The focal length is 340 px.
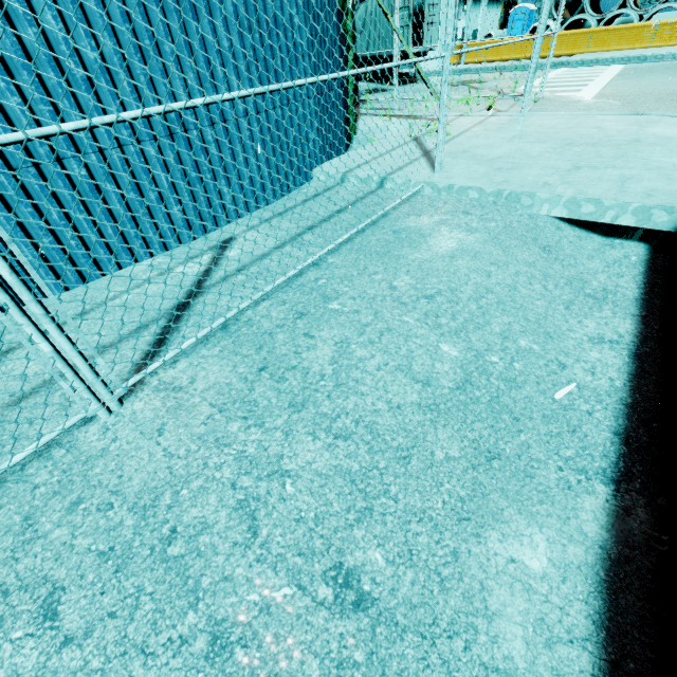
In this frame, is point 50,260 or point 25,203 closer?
point 25,203

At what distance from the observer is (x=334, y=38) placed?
583cm

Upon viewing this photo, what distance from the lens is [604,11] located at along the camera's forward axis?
974 inches

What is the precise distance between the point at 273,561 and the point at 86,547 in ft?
2.91

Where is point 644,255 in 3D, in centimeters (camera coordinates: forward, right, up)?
(362, 327, 89)

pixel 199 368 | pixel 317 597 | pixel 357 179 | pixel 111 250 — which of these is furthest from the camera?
pixel 357 179

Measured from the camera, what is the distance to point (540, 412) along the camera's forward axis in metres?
2.26

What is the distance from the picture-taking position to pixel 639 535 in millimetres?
1679

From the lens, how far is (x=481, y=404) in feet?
7.31

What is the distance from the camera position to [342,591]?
4.79ft

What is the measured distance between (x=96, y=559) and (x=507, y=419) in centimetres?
233

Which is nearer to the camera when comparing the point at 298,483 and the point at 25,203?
the point at 298,483

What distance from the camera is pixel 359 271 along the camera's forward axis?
329 centimetres

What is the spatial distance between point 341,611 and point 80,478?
1.53m

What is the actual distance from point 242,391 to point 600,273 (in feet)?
12.0

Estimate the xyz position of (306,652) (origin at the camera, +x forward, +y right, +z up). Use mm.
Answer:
(1311, -125, -1214)

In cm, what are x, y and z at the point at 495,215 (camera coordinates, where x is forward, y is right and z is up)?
(399, 185, 145)

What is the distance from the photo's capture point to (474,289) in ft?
9.80

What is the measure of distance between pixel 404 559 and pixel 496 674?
489mm

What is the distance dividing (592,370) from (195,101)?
3.21m

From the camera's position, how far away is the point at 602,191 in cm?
385

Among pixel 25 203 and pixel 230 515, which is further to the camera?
pixel 25 203

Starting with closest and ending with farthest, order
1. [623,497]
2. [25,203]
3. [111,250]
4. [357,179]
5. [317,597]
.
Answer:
[317,597] < [623,497] < [25,203] < [111,250] < [357,179]
